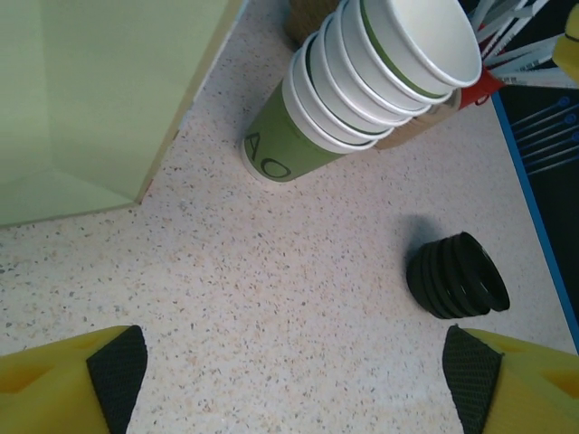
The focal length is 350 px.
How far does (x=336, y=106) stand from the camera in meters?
0.219

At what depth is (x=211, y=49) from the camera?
0.397ft

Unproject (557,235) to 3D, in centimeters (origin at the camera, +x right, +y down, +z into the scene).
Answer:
(51.5, 3.7, 66.9)

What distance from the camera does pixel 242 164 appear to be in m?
0.329

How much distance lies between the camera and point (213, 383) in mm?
259

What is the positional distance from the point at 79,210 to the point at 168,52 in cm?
16.2

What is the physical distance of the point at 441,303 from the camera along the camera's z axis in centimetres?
37.3

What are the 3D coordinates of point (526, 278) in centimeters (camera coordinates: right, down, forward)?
(38.8, 10.1, 56.9)

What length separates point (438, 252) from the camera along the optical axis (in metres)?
0.378

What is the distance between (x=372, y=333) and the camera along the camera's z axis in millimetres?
356

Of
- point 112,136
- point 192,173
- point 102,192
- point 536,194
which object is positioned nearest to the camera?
point 112,136

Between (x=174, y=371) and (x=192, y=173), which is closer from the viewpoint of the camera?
(x=174, y=371)

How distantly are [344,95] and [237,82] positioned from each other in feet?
0.591

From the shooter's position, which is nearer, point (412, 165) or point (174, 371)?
point (174, 371)

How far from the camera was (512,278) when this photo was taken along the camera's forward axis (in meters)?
0.543

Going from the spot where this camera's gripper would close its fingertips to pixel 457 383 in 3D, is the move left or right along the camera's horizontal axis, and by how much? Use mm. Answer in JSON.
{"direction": "right", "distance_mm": 40}

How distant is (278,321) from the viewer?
0.994ft

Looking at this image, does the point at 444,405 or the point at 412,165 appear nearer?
the point at 444,405

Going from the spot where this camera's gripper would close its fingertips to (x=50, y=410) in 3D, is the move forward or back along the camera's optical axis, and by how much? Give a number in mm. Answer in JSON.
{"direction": "back", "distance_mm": 34}

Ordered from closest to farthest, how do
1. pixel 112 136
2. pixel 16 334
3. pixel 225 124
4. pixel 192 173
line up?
pixel 112 136
pixel 16 334
pixel 192 173
pixel 225 124

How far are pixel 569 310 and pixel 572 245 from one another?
12.0 cm

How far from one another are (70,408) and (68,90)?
129 mm

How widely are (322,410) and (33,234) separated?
0.851 feet

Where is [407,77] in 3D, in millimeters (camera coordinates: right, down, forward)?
(64, -75, 189)

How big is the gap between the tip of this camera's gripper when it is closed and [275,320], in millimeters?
216

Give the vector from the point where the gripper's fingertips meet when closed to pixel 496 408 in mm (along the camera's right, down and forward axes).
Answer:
(41, 5, -22)

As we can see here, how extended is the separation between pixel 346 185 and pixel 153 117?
27.0 centimetres
